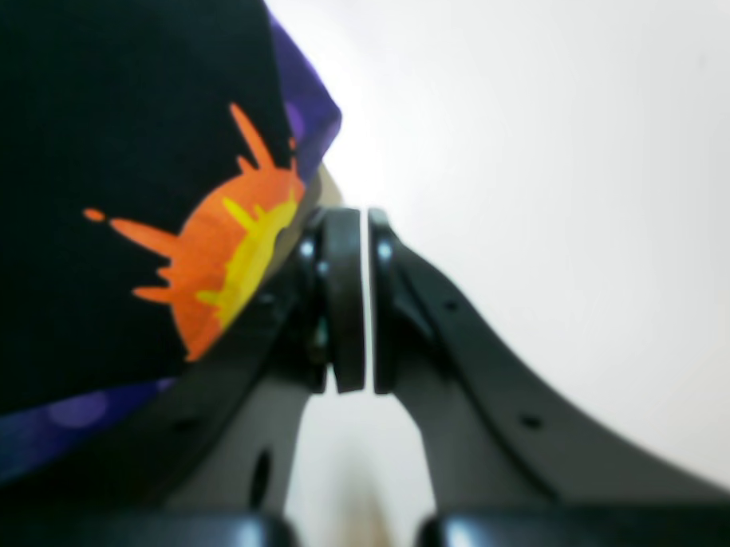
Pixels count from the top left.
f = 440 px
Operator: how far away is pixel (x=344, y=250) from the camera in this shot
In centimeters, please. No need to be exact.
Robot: Roughly 10 cm.
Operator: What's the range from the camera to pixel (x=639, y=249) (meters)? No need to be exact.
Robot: Its depth is about 0.24 m.
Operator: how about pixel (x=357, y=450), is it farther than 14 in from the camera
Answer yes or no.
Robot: no
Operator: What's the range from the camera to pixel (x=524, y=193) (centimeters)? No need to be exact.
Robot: Approximately 24 cm.
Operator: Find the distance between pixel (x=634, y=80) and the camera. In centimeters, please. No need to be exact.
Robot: 27 cm or so.
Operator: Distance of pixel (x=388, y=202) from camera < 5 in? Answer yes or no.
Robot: no
